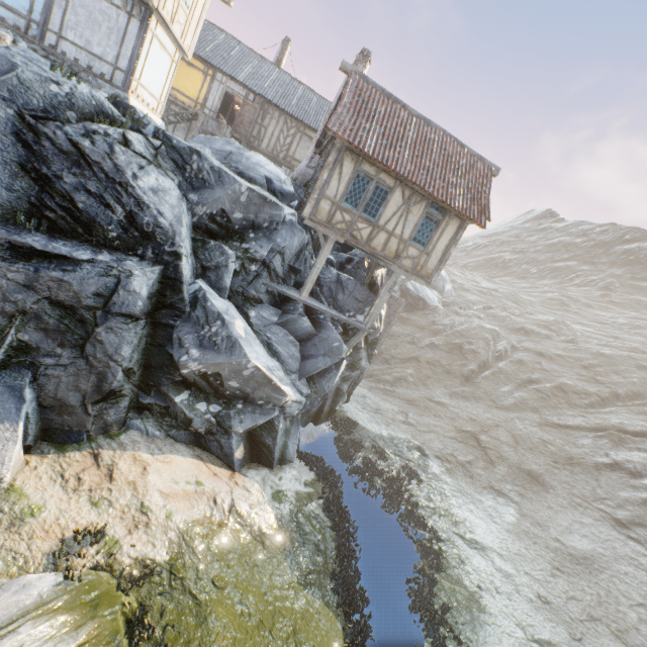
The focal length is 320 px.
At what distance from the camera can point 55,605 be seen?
5.46m

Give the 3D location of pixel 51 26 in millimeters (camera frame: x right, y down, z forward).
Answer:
(-9705, -10569, 11523)

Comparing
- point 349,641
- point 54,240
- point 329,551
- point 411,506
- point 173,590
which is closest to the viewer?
point 173,590

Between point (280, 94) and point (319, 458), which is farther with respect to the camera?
point (280, 94)

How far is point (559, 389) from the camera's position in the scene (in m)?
30.2

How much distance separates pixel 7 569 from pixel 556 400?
35.0m

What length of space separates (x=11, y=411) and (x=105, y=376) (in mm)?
1749

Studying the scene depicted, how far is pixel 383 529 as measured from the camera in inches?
531

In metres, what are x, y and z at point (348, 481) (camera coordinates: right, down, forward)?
(1.18, 7.55, 15.43)

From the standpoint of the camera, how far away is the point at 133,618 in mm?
6074

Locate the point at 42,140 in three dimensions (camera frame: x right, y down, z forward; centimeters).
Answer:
(-624, -408, 720)

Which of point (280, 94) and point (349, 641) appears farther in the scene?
point (280, 94)

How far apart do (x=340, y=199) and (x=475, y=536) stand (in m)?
16.3

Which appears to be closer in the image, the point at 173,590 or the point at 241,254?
the point at 173,590

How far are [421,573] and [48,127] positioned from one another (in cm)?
1735

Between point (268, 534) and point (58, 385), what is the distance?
6954 millimetres

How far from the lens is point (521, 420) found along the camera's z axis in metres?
26.1

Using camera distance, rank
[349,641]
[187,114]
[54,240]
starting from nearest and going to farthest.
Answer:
[54,240] < [349,641] < [187,114]

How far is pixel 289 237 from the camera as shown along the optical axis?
13.6m

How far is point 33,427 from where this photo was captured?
7.28 meters

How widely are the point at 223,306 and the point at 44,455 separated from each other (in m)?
5.70

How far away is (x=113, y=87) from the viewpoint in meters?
12.0

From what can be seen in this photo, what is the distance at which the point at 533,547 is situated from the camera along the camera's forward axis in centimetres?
1542
